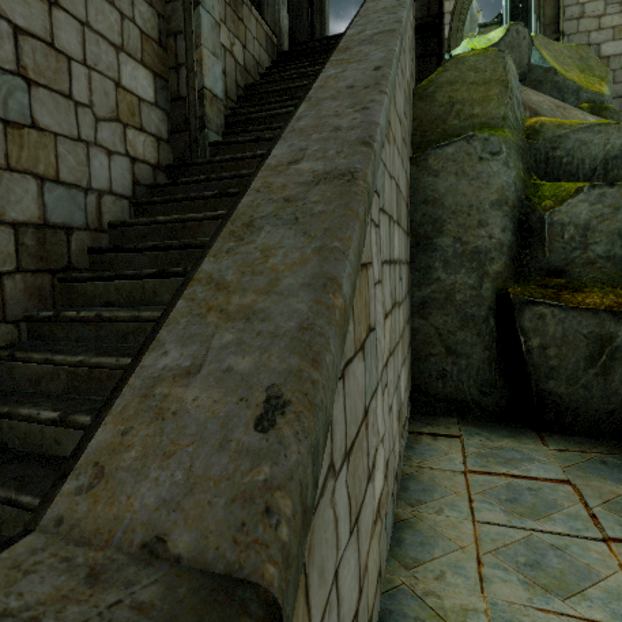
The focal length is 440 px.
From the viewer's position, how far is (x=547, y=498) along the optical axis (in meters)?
3.66

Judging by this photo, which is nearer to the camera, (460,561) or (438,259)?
(460,561)

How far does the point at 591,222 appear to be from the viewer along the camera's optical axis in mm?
5453

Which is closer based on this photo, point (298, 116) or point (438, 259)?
point (298, 116)

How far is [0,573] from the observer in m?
0.67

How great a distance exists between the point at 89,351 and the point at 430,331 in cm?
427

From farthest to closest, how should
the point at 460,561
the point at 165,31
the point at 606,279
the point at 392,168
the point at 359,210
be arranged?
the point at 606,279 → the point at 165,31 → the point at 392,168 → the point at 460,561 → the point at 359,210

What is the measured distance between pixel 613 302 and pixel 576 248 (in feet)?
3.02

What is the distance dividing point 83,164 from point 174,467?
3.31m

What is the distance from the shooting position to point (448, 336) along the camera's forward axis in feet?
18.5

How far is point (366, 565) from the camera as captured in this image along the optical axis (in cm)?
199

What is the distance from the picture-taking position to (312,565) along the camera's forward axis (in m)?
1.13

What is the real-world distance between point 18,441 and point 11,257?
4.15 ft

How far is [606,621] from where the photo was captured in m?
2.47

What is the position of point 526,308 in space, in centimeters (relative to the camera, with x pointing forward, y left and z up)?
(508, -236, 4)

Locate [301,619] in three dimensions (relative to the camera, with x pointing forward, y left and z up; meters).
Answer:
(1.03, 0.03, -0.71)

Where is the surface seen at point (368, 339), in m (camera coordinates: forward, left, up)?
(2.05, -0.26, -0.13)

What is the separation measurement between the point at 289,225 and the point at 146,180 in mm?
3260

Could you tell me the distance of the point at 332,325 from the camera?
42.5 inches

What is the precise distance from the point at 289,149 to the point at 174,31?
353 centimetres

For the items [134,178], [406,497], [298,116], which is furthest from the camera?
[134,178]

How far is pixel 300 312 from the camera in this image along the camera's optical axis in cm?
112

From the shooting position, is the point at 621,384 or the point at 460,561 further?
the point at 621,384
